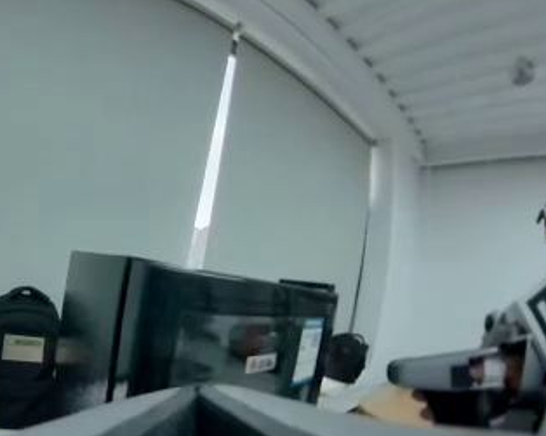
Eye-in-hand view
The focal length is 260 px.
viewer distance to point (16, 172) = 64.0cm
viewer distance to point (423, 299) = 278.8cm
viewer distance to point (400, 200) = 249.3cm
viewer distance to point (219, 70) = 136.4cm
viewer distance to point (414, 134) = 276.6cm
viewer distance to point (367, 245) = 235.8cm
